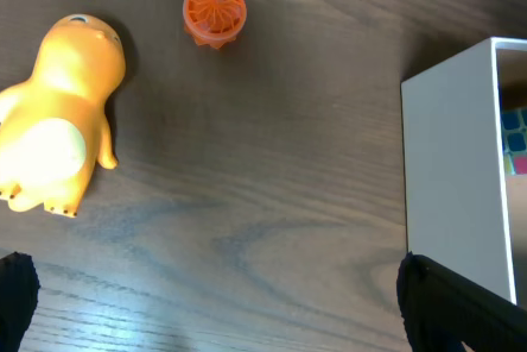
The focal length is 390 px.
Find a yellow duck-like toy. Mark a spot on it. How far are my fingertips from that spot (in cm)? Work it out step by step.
Where the fingertips would meet: pixel (209, 276), depth ≈ 9.5 cm
Yellow duck-like toy: pixel (52, 138), depth ≈ 23.9 cm
Forward = object depth − fingertip depth = 23.9 − 9.5 = 14.4 cm
Right of the fingertips ≈ -9.9 cm
Down from the fingertips ≈ -3.4 cm
Straight-line distance = √(forward² + right² + down²) = √(14.4² + (-9.9)² + (-3.4)²) = 17.8 cm
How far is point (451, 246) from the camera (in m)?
0.274
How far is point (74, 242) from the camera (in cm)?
29.2
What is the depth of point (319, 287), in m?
0.309
